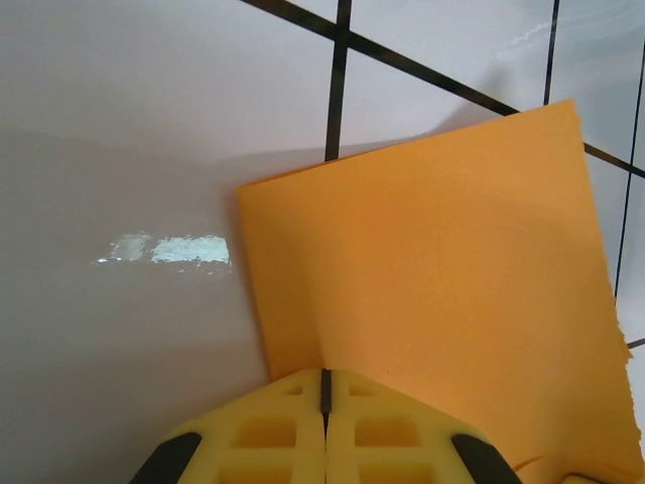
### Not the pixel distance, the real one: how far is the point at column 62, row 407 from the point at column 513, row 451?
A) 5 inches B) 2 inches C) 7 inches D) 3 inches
A

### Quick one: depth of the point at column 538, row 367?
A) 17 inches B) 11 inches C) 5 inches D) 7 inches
C

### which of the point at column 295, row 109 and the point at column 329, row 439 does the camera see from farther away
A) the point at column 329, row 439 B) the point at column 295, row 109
B

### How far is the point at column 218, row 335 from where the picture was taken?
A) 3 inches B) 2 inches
A

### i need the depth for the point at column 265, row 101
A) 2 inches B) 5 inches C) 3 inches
C

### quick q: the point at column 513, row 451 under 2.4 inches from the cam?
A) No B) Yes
A

